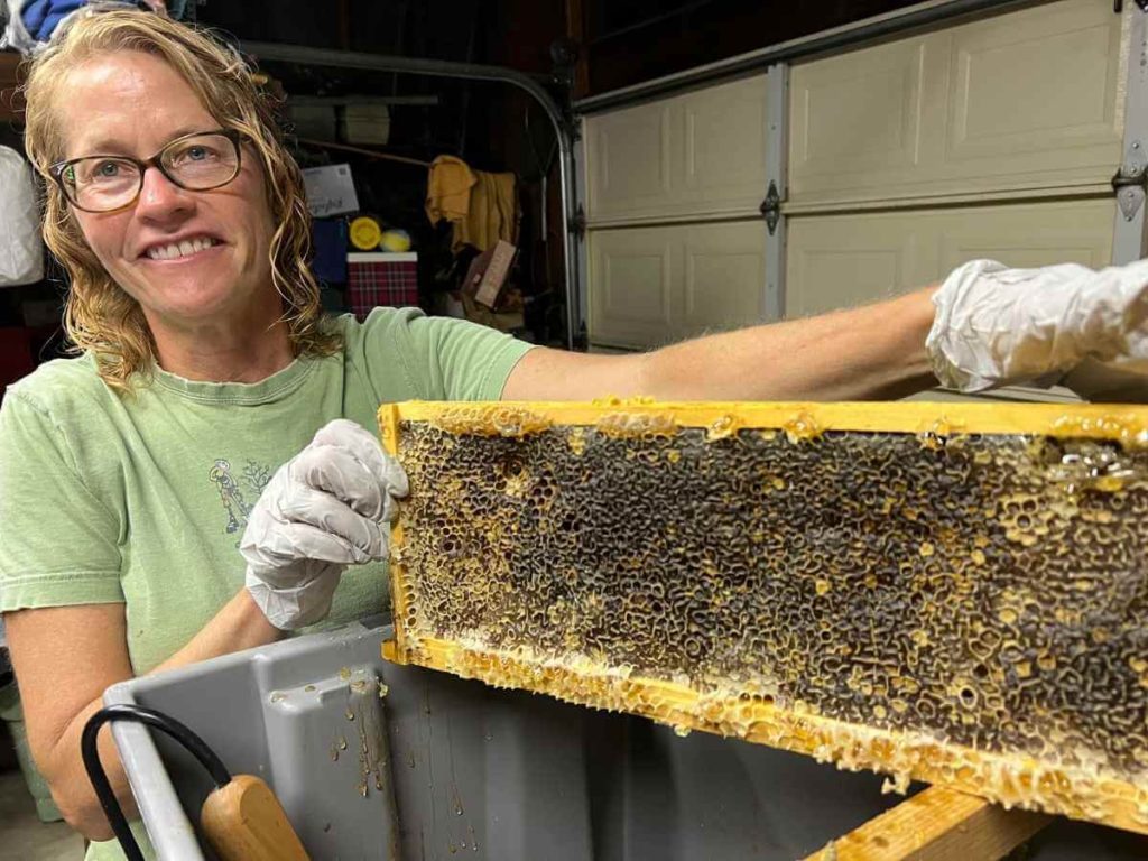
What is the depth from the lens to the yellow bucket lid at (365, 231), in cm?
393.6
